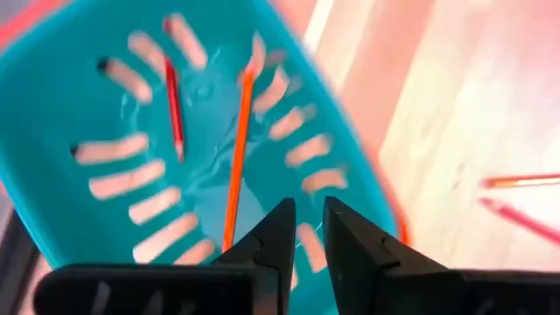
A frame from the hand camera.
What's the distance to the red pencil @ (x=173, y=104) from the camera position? It's 22.6 cm away.
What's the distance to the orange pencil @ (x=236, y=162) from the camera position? It's 23.3 cm away.
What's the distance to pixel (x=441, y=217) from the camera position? It's 24.5 cm away.
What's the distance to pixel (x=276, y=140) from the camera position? It's 23.5 cm away.
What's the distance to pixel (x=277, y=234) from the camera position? It's 7.2 cm away.
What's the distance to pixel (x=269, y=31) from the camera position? It's 13.9 cm away.
